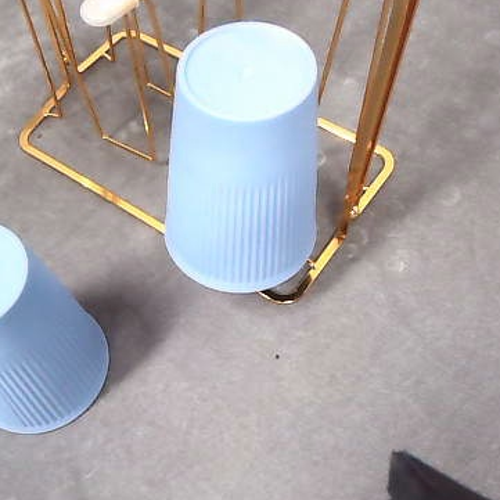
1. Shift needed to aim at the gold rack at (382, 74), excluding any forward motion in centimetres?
Right 8.9 cm, then up 7.5 cm.
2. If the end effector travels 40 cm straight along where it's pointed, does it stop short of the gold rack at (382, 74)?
No.
